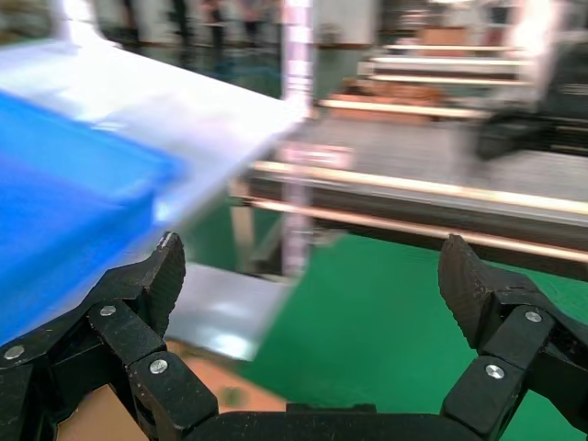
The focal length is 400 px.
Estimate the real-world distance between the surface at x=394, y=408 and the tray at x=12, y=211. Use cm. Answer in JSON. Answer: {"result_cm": 48.6}
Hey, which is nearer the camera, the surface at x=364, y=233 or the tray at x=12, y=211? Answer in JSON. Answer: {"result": "tray at x=12, y=211"}
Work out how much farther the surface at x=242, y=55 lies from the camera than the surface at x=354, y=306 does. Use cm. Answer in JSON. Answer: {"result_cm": 426.8}
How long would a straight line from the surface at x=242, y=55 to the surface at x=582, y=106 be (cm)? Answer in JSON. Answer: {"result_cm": 511.2}
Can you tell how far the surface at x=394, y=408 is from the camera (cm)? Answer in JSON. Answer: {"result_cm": 50.5}
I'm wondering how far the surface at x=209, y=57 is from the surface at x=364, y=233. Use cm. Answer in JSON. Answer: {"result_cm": 462.5}
